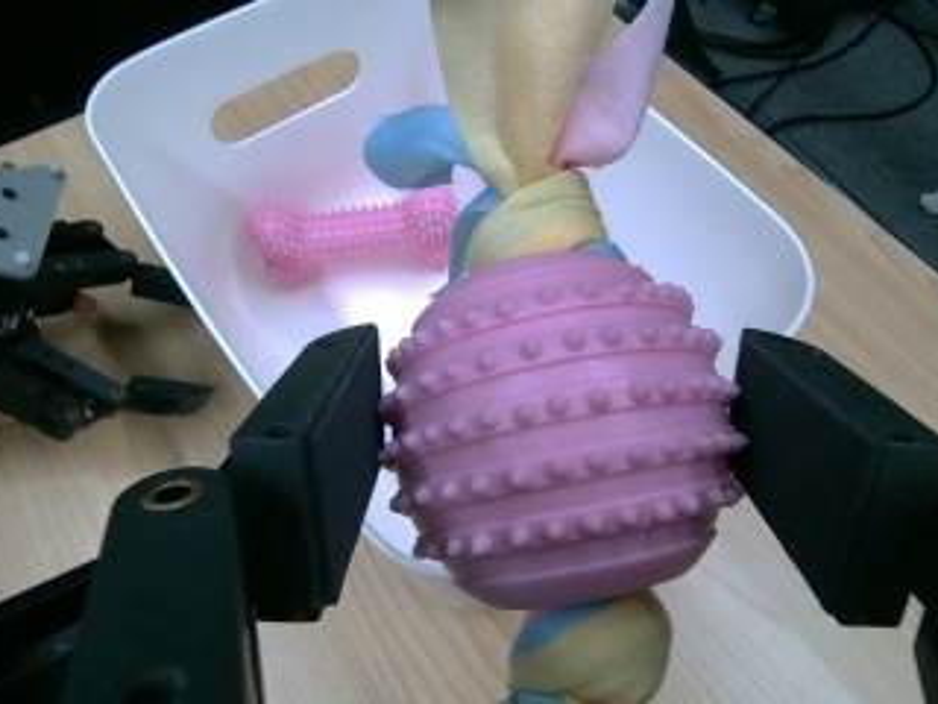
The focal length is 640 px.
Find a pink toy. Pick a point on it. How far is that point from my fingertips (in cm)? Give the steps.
Where the fingertips would meet: pixel (556, 388), depth ≈ 11.2 cm
Pink toy: pixel (555, 453), depth ≈ 7.6 cm
Ahead = object depth - fingertip depth = 7.6 - 11.2 = -3.6 cm
Right of the fingertips ≈ -0.3 cm
Down from the fingertips ≈ 0.5 cm
Straight-line distance = sqrt(ahead^2 + right^2 + down^2) = sqrt((-3.6)^2 + (-0.3)^2 + 0.5^2) = 3.6 cm
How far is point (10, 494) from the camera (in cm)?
32.4
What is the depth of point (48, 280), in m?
0.310
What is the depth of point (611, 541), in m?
0.076
